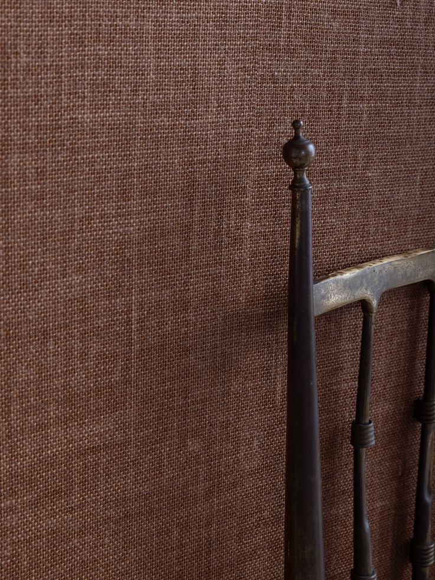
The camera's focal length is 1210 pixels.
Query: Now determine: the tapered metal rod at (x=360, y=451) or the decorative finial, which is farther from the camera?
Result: The tapered metal rod
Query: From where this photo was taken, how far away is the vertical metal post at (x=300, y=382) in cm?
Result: 73.3 cm
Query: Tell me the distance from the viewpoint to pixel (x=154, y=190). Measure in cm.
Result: 71.4 cm
